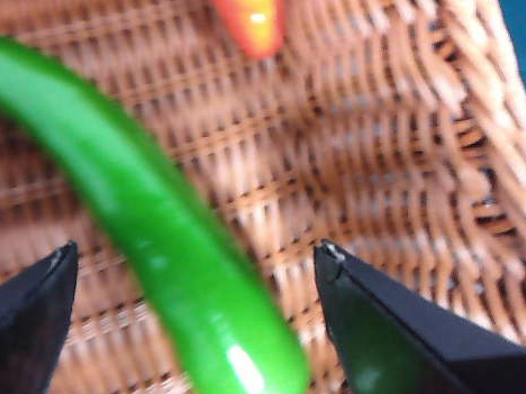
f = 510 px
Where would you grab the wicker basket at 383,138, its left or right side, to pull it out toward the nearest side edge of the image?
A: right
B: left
A
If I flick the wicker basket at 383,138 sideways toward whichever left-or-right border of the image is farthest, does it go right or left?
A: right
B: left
B
